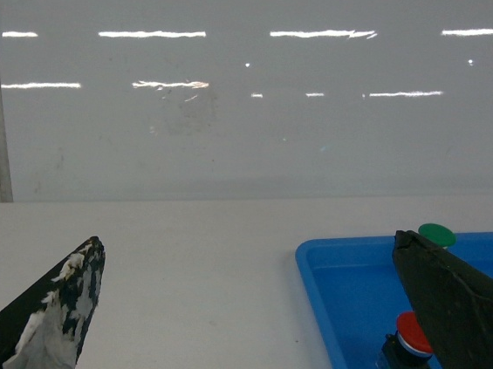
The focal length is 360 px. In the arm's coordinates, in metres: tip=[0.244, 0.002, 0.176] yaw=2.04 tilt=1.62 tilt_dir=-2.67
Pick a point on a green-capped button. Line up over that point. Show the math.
Green-capped button: pixel (435, 233)
Where the gripper would land: below the image
Gap right in the image ~ 0.236 m
Gap up in the image ~ 0.242 m
Image right, in the arm's axes = (cos(yaw), sin(yaw)) = (cos(2.04), sin(2.04)) = (-0.452, 0.892)
Image up, in the arm's axes = (-sin(yaw), cos(yaw)) = (-0.892, -0.452)
Move = gap right * image right + gap up * image up = 0.236 * (-0.452, 0.892) + 0.242 * (-0.892, -0.452) = (-0.323, 0.101) m
Target = tip + move = (0.244, 0.002) + (-0.323, 0.101) = (-0.079, 0.103) m
Distance to move = sqrt((-0.323)**2 + 0.101**2) = 0.338 m
Lined up before moving (within 0.02 m)? 0.338 >= 0.02, so no
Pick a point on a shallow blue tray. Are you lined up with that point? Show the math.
Shallow blue tray: pixel (348, 314)
Where the gripper would land: below the image
Gap right in the image ~ 0.132 m
Gap up in the image ~ 0.194 m
Image right, in the arm's axes = (cos(yaw), sin(yaw)) = (cos(2.04), sin(2.04)) = (-0.452, 0.892)
Image up, in the arm's axes = (-sin(yaw), cos(yaw)) = (-0.892, -0.452)
Move = gap right * image right + gap up * image up = 0.132 * (-0.452, 0.892) + 0.194 * (-0.892, -0.452) = (-0.233, 0.030) m
Target = tip + move = (0.244, 0.002) + (-0.233, 0.030) = (0.011, 0.032) m
Distance to move = sqrt((-0.233)**2 + 0.030**2) = 0.235 m
Lined up (within 0.02 m)? 0.235 >= 0.02, so no
